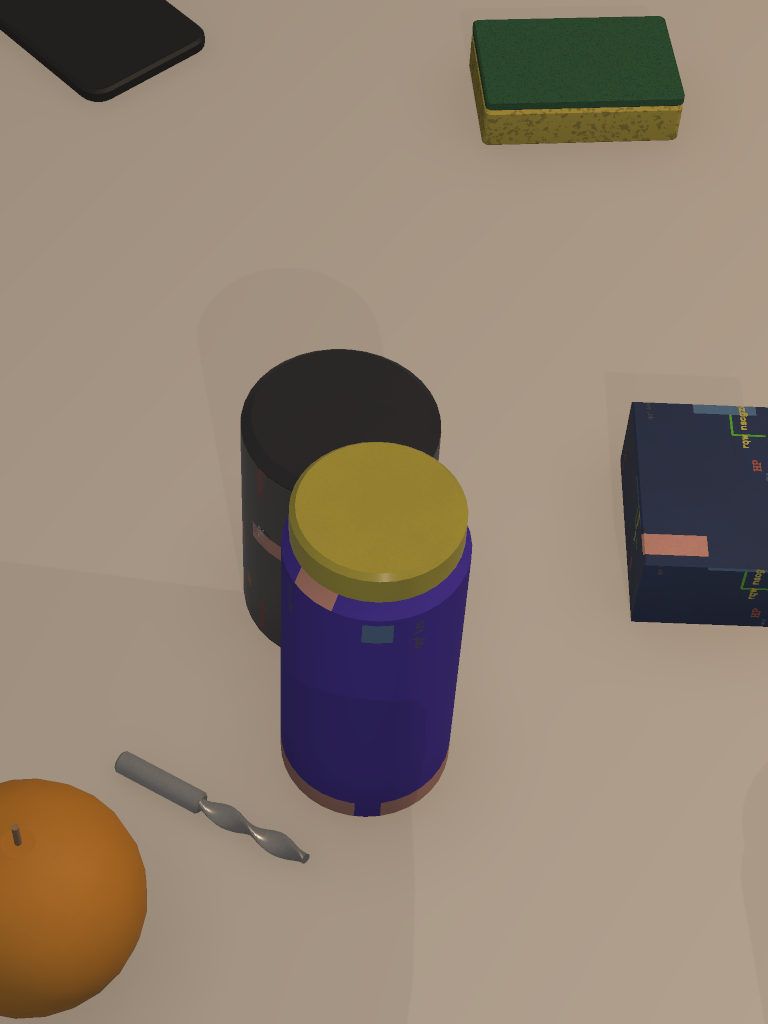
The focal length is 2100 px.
* **greater camera distance (the sponge @ <575, 80>, the jar @ <371, 626>):** The sponge
* **the spot at <427, 551>-the spot at <681, 657> closer to camera:** The spot at <427, 551>
* **lens-to-spot at <273, 593> distance:** 808 millimeters
* **distance between the jar @ <371, 626> and the sponge @ <575, 80>:** 423 millimeters
* **the spot at <546, 581> depth from viewpoint:** 863 millimeters
* **viewer distance to the spot at <727, 580>:** 828 millimeters
* **straight-line distance the spot at <559, 311> to the spot at <546, 581>:** 155 millimeters
* **nearer to lens (the spot at <559, 311> / the spot at <309, 426>):** The spot at <309, 426>
